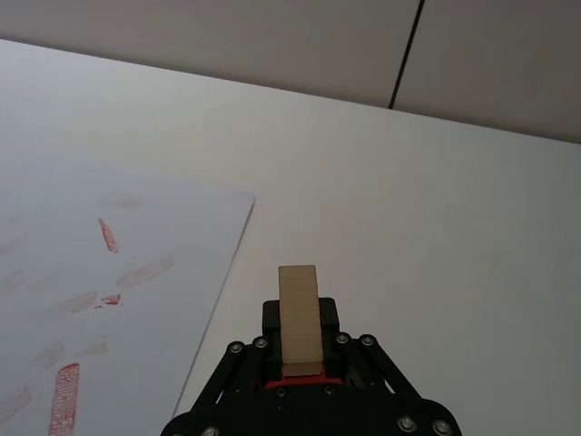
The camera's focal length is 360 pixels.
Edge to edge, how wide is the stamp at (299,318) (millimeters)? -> Around 18 mm across.
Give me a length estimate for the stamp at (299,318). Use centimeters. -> I'd put the stamp at (299,318) at 4.8 cm.
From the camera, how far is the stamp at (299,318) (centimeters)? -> Close to 15.9 cm.
